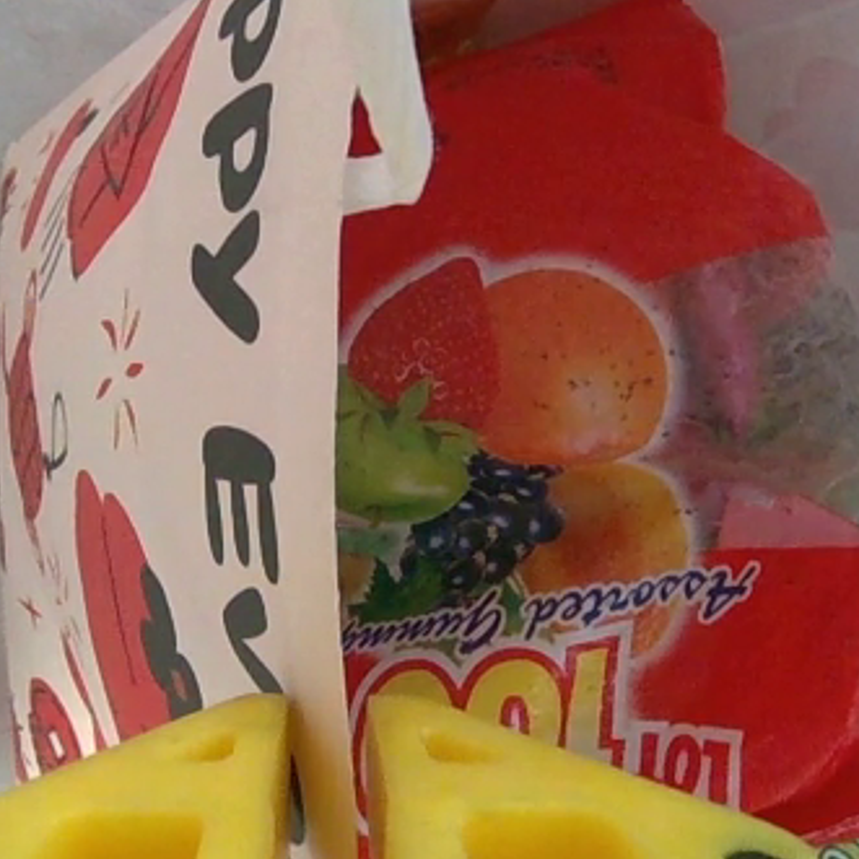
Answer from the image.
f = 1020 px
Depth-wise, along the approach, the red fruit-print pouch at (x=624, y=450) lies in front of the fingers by 3 inches.
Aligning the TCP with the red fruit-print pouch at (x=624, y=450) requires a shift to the right.
